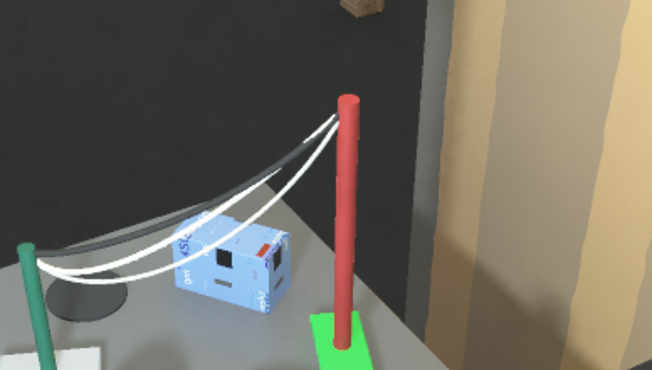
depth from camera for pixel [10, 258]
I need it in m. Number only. 2.57
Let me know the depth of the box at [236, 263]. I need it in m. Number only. 1.34
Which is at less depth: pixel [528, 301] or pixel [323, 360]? pixel [323, 360]
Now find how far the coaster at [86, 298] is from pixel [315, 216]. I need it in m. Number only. 1.37
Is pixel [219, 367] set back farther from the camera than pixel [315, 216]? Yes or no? No.
